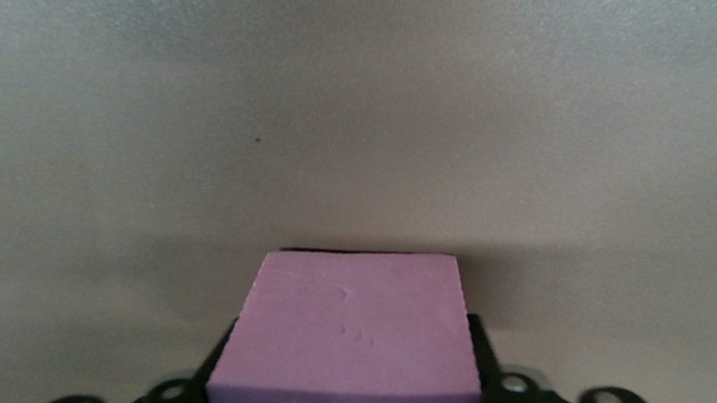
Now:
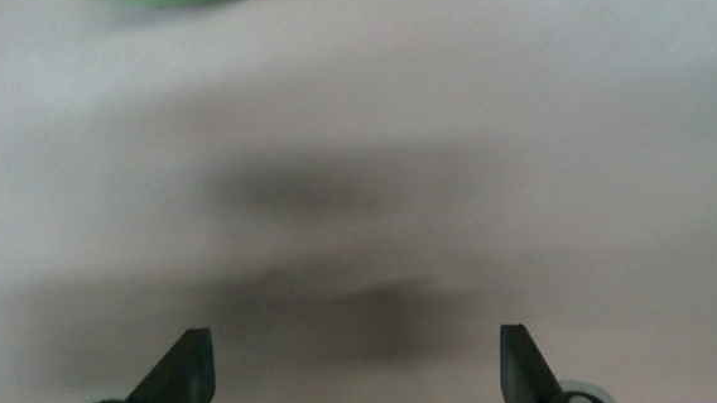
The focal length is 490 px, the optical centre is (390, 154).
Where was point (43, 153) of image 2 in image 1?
out of view
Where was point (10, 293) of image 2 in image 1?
out of view
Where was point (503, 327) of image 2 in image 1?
on the gripper
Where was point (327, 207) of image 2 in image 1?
out of view
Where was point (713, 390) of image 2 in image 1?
out of view
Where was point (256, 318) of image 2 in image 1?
out of view
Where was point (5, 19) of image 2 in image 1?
out of view
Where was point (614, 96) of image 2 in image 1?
out of view
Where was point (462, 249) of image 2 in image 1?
out of view
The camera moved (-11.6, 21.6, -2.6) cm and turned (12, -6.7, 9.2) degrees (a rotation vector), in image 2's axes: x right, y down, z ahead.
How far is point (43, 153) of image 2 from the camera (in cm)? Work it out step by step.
Same point in image 1: out of view, so can't triangulate
Depth ≈ 25.5 cm
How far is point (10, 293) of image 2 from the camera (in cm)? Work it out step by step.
Same point in image 1: out of view, so can't triangulate
Depth ≈ 27.2 cm
